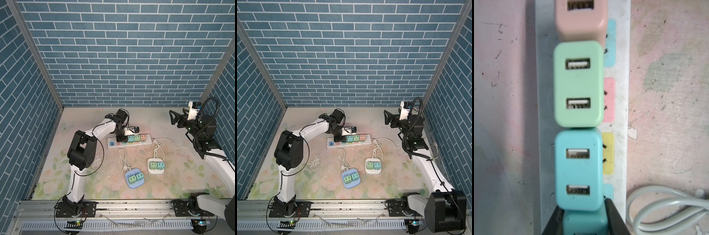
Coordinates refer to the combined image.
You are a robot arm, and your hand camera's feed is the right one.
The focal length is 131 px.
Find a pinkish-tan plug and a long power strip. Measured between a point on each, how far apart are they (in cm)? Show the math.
Pinkish-tan plug: pixel (581, 18), depth ≈ 6.5 cm
Long power strip: pixel (622, 101), depth ≈ 10.8 cm
Gap across the image ≈ 4.5 cm
Depth gap = 10.8 − 6.5 = 4.3 cm
Straight-line distance = √(gap across the image² + depth gap²) = √(4.5² + 4.3²) = 6.2 cm
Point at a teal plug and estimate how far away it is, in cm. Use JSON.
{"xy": [578, 170], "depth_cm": 7.0}
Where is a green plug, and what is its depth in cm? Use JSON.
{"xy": [577, 83], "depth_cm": 6.7}
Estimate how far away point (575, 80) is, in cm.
6.7
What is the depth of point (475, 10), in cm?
13.8
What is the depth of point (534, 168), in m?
0.148
